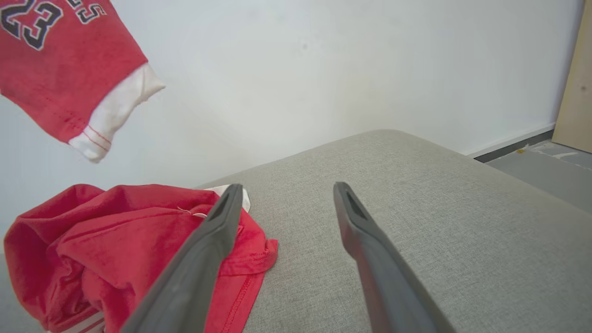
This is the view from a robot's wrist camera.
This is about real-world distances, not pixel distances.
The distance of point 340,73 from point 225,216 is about 60.5 centimetres.
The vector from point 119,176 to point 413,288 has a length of 73.4 centimetres.
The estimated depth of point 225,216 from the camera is 8.8 centimetres.
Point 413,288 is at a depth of 6.0 centimetres.
